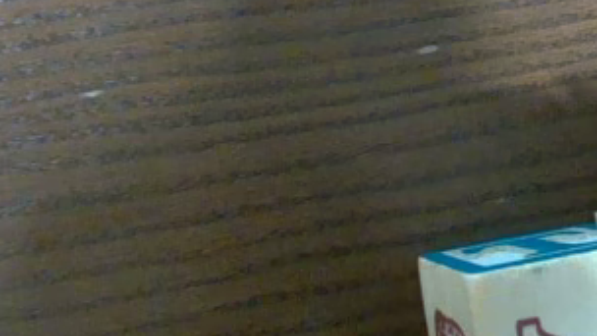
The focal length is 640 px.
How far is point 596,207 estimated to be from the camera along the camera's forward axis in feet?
0.326

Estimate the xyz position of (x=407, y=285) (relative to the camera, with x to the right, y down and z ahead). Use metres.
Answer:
(0.017, 0.018, 0.098)

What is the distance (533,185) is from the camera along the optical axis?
0.099 m

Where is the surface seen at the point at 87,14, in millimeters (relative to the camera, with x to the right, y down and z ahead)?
(-30, -22, 99)

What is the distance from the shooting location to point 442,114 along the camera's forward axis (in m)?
0.099

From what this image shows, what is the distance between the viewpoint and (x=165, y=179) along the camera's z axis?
0.098 meters

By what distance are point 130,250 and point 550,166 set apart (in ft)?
0.217

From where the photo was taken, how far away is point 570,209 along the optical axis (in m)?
0.099

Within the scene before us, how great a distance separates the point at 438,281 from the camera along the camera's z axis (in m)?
0.086

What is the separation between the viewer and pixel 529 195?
99 millimetres

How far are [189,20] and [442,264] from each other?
0.052 metres

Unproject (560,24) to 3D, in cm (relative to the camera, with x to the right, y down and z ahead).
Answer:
(4.3, -2.4, 10.1)

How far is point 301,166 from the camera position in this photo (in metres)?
0.098

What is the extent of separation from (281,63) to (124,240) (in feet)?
0.114

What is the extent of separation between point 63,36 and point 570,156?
0.080 m

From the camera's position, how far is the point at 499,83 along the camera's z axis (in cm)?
10.0

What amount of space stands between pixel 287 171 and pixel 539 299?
0.043 metres
